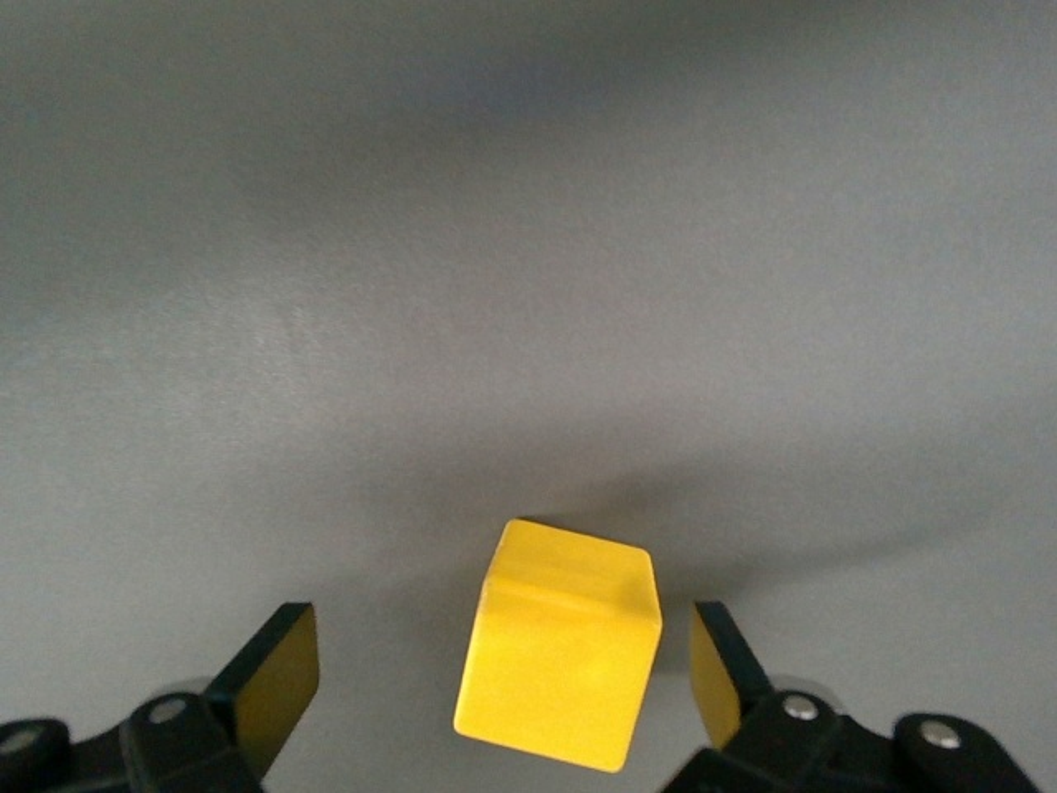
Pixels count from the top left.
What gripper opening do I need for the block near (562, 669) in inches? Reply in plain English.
My estimate is 1.9 inches.

